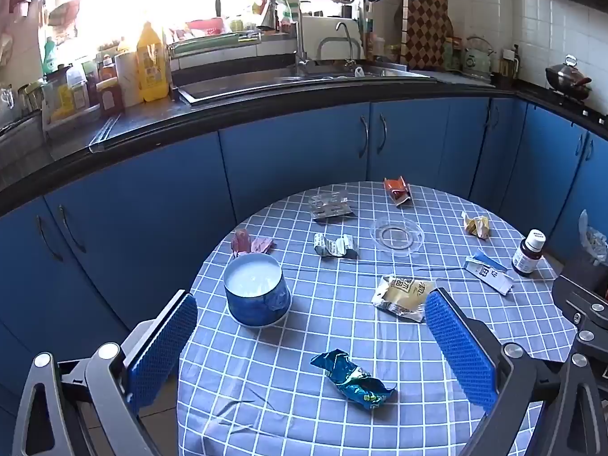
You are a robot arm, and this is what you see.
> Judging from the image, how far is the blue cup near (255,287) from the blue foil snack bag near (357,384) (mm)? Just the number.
150
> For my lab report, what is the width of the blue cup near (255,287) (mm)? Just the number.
68
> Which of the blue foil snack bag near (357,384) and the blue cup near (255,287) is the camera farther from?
blue cup
